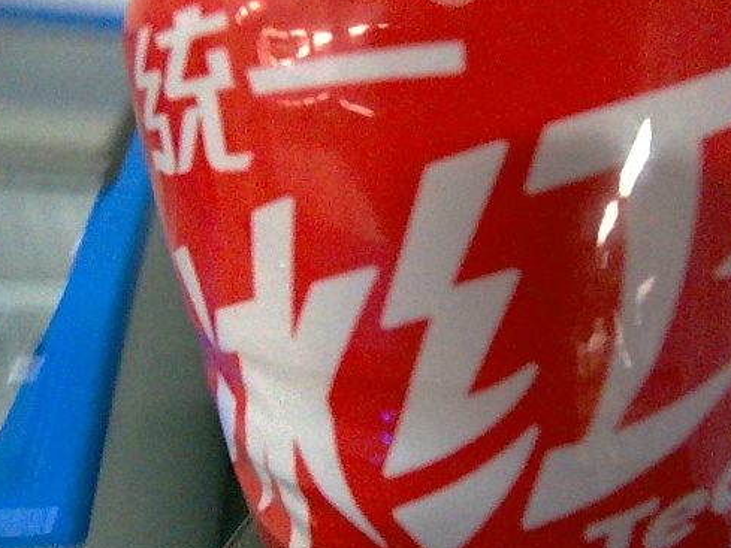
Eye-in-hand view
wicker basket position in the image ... Wicker basket not visible.
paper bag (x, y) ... Paper bag not visible.
